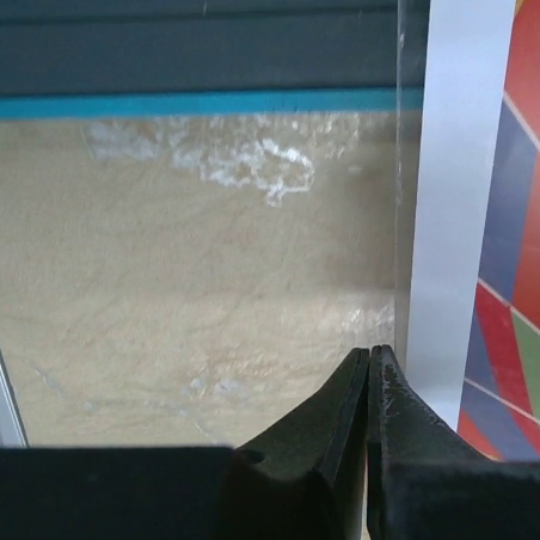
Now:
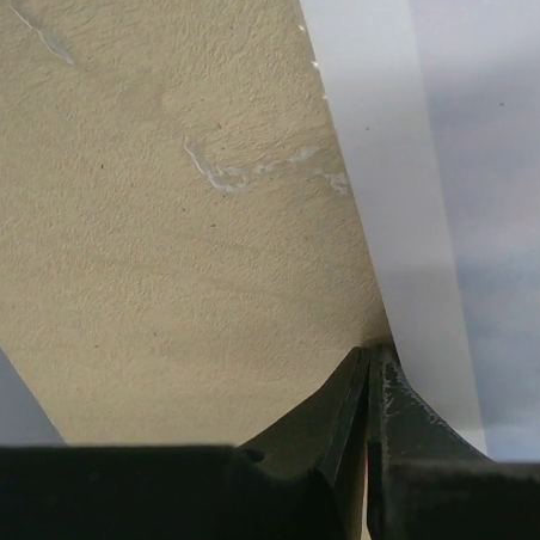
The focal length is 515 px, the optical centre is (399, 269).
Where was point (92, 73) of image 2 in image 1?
hidden
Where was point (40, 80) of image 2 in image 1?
hidden
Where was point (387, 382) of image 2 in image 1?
on the gripper
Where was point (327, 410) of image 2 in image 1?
on the gripper
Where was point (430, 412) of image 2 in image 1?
on the gripper
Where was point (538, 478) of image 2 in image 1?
on the gripper
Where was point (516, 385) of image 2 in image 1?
out of view
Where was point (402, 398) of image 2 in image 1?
on the gripper
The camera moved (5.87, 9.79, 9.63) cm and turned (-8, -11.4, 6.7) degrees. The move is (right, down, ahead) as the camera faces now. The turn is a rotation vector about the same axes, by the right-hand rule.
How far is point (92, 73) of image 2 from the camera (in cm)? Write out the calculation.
In image 1: hidden, so can't triangulate
Depth by eye ≈ 12.4 cm
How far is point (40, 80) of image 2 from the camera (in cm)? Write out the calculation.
In image 1: hidden, so can't triangulate
Depth by eye ≈ 12.7 cm
